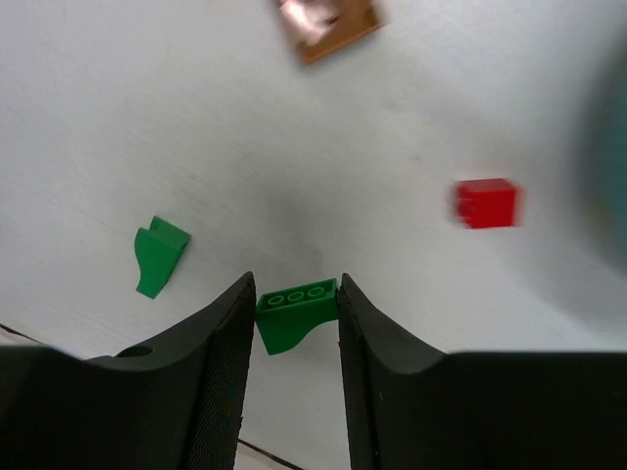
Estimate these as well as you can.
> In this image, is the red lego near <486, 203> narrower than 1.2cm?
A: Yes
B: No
B: No
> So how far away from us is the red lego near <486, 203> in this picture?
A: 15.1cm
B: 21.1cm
A: 15.1cm
